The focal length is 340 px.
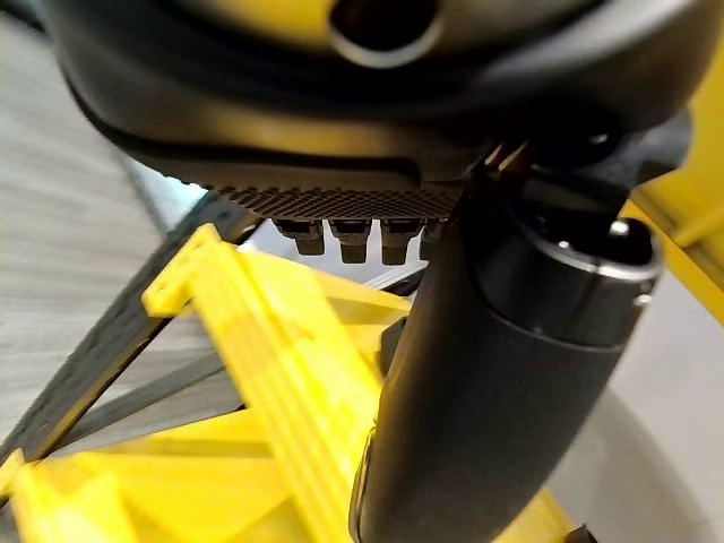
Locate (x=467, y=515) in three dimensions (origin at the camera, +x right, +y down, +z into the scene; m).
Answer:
(0.024, 0.059, 0.089)

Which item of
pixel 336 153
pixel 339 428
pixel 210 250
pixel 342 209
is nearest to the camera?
pixel 336 153

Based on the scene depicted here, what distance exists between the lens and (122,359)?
0.327 m

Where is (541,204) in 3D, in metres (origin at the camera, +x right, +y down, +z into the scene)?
(0.030, -0.015, 0.061)

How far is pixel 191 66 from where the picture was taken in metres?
0.045

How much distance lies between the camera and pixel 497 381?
0.069 meters

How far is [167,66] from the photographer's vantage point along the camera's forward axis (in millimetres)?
45

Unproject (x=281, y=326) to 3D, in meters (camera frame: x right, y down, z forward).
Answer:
(-0.070, 0.030, 0.255)

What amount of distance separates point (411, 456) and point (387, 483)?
1.6 cm

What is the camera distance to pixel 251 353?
25.7cm

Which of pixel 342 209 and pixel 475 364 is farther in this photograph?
pixel 342 209

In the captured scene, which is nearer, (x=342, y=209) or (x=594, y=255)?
(x=594, y=255)

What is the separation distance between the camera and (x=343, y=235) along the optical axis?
12.9 centimetres

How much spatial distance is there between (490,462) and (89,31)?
102 millimetres

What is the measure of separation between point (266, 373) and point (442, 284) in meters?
0.210

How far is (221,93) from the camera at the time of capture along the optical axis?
4.8 cm

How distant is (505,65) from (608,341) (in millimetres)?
51

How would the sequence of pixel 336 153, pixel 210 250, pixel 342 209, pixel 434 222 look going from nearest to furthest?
pixel 336 153 → pixel 342 209 → pixel 434 222 → pixel 210 250

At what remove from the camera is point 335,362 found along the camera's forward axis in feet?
0.909

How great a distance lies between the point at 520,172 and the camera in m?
0.060

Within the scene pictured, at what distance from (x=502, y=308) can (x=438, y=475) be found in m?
0.047

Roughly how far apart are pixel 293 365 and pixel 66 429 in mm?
322

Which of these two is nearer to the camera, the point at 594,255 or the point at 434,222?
the point at 594,255
